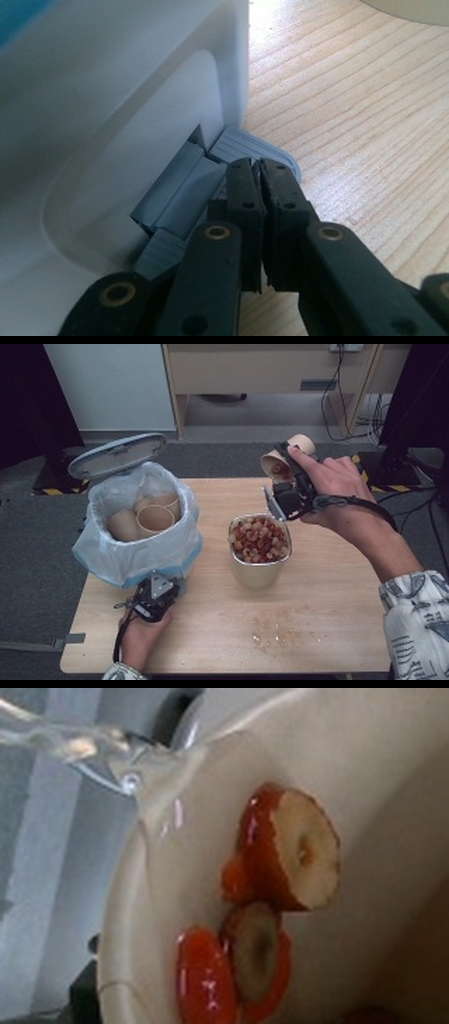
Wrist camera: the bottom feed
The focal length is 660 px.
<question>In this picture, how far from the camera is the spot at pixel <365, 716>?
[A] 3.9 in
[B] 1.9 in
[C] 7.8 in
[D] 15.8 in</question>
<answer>[A] 3.9 in</answer>
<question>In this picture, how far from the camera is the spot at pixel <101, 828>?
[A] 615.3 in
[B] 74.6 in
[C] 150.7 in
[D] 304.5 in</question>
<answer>[B] 74.6 in</answer>
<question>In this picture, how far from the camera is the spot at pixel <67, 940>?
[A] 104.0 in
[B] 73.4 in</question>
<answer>[B] 73.4 in</answer>
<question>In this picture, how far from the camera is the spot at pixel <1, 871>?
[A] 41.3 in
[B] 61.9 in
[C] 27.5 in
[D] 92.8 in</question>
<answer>[B] 61.9 in</answer>
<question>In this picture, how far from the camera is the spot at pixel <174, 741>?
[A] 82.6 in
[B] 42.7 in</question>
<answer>[A] 82.6 in</answer>
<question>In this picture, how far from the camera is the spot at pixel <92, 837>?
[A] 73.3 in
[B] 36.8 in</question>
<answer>[A] 73.3 in</answer>
